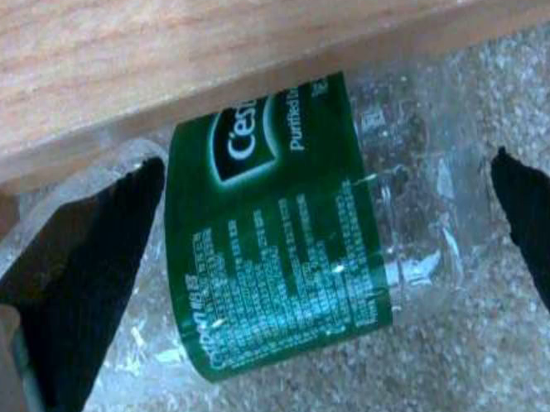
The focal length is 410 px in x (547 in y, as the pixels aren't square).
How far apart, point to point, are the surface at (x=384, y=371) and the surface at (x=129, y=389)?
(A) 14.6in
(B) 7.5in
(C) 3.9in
C
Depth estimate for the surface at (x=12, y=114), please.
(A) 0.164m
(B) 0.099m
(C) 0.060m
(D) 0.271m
B
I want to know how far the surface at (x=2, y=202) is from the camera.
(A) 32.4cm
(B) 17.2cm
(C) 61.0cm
B
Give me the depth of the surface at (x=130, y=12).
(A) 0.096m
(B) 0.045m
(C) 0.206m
A
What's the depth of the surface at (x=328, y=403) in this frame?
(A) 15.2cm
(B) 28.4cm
A
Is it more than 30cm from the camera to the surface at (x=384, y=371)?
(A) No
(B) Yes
A
